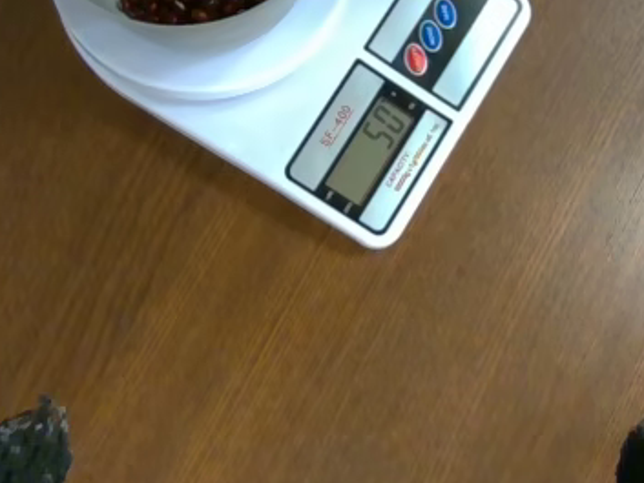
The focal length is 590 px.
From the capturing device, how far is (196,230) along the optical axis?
0.299 meters

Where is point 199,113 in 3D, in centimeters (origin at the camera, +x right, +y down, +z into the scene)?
(-5.7, -6.0, 28.1)

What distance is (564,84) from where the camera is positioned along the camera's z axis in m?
0.305

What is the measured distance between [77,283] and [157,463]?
0.095 meters

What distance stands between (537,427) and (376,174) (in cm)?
14.6

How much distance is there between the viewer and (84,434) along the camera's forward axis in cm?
28.6

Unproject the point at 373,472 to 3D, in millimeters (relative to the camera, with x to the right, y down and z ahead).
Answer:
(25, 110, 281)

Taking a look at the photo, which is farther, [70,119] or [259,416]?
[70,119]

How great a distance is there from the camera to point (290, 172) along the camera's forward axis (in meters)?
0.279

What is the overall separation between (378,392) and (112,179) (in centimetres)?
17.0

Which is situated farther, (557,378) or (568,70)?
(568,70)

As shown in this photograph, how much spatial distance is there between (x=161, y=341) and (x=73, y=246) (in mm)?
65

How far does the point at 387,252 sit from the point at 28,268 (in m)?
0.177

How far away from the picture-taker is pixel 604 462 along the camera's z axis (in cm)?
28.0

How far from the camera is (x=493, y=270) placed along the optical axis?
29.3 centimetres

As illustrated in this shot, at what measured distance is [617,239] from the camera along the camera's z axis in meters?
0.294

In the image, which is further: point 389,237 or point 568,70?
point 568,70

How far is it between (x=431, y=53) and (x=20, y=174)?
8.41 inches

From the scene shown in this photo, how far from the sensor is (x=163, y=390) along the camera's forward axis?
288 millimetres

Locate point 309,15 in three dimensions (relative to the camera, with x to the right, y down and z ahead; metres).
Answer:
(-0.006, -0.104, 0.273)

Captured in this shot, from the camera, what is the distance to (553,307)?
0.952 feet
